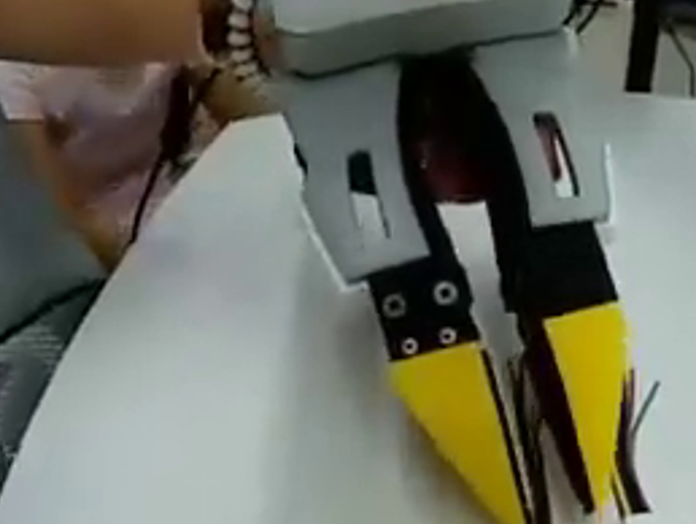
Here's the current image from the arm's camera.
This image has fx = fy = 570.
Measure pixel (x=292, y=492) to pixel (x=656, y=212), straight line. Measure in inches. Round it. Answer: 10
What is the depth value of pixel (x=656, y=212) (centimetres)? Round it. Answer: 28
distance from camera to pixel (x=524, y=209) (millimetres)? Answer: 137
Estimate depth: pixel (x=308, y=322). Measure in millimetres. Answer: 236
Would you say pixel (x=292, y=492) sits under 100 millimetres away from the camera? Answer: no
